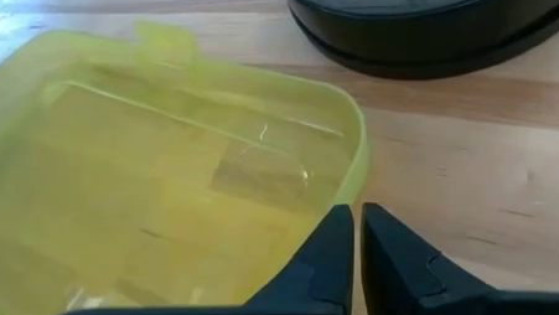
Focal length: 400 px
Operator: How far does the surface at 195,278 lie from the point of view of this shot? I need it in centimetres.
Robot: Around 14.6 cm.
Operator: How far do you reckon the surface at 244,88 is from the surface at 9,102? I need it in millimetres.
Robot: I get 165 mm.
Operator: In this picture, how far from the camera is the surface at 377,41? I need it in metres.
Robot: 0.135 m from the camera.
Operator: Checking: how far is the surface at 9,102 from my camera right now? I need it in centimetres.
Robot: That's 25.3 cm.
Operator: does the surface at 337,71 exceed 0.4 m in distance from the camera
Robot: No
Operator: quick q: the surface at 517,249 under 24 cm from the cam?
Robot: Yes
